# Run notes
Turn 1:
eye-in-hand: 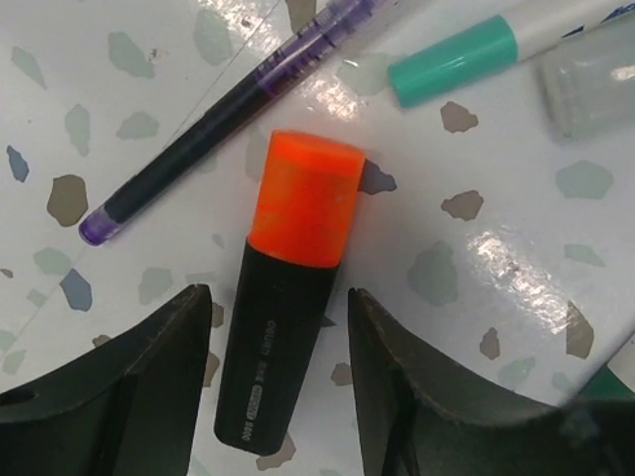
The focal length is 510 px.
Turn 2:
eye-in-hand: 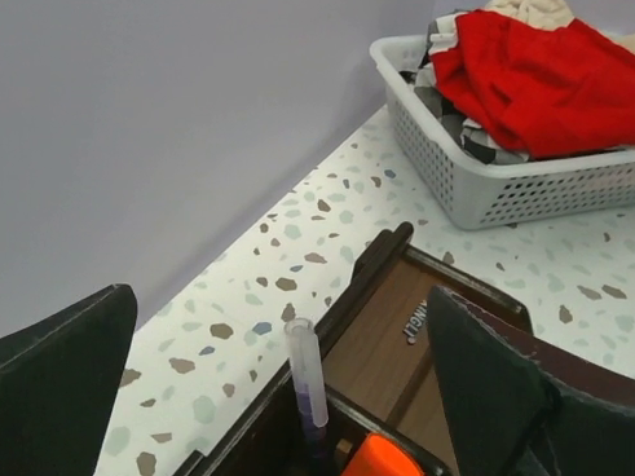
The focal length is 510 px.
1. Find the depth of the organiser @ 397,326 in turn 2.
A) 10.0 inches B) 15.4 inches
A
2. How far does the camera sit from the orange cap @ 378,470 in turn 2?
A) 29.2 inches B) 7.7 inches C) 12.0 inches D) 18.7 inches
B
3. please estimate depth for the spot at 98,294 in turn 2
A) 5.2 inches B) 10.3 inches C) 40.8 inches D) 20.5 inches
A
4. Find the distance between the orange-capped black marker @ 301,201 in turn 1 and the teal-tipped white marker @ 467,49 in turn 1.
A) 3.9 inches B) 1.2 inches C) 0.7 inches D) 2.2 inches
D
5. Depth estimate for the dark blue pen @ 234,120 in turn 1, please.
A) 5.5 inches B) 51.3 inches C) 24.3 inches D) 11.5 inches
A
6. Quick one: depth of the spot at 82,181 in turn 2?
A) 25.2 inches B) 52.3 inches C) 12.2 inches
C
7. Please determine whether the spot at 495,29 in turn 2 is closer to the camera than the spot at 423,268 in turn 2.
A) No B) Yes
A
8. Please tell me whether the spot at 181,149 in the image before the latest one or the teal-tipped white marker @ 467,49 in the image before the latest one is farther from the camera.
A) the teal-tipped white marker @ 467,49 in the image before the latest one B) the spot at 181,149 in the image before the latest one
B
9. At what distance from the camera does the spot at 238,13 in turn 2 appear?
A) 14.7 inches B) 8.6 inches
A
